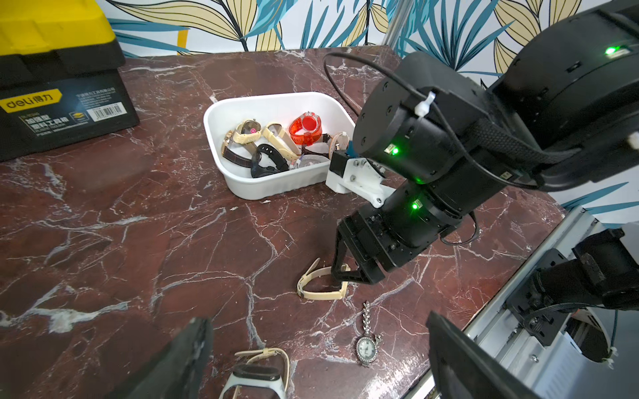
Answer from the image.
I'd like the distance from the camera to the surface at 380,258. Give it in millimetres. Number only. 214
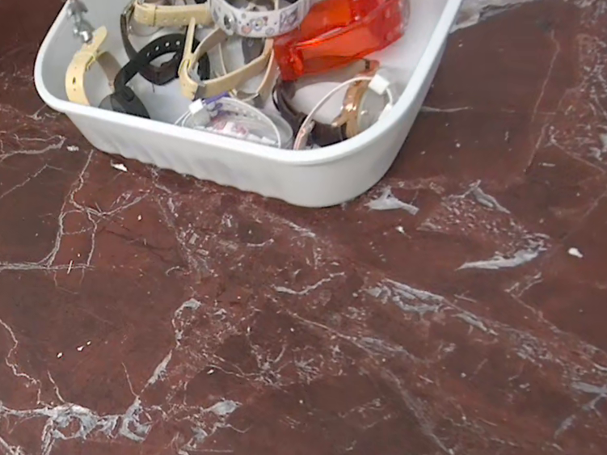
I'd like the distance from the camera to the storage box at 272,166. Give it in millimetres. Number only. 300
